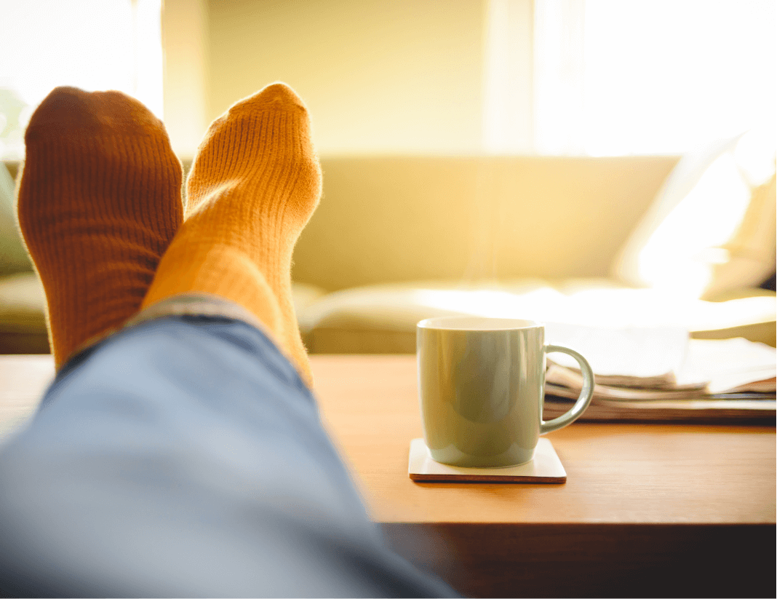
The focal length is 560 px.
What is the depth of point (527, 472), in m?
0.356
